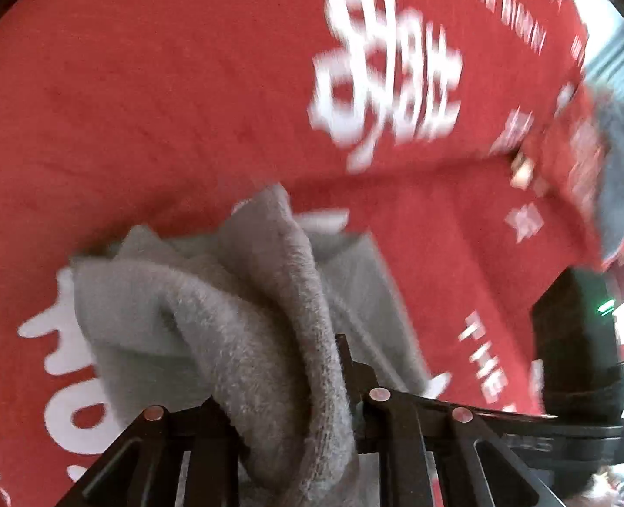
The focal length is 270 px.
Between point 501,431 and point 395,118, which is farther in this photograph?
point 395,118

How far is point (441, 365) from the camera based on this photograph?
8.55 inches

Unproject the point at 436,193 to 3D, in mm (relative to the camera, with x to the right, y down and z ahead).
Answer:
(167, -82, 329)

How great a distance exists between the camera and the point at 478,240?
31.9 centimetres

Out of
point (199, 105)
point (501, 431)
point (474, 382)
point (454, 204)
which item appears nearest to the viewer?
point (501, 431)

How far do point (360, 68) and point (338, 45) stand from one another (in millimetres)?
32

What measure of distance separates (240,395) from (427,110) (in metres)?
0.308

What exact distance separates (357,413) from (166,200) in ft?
0.695

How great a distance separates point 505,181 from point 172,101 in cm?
50.6

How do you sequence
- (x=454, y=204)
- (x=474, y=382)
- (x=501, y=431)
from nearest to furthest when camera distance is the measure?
(x=501, y=431) → (x=474, y=382) → (x=454, y=204)

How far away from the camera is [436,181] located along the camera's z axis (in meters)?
0.341

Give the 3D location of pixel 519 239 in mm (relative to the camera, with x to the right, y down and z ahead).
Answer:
(326, -29, 329)

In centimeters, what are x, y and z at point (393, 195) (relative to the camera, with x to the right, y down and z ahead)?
(9.5, -6.9, 30.1)

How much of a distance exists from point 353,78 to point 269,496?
0.257 m

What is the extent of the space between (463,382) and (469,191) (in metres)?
0.280

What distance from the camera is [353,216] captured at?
10.76 inches

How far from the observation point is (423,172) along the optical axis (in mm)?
338

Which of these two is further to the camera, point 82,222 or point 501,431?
point 82,222

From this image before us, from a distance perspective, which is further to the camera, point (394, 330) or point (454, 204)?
point (454, 204)

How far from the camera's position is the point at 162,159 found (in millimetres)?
166

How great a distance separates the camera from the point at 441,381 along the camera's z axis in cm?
20.8

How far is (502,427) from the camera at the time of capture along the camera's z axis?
5.2 cm

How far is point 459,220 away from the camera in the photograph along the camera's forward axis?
32.4cm
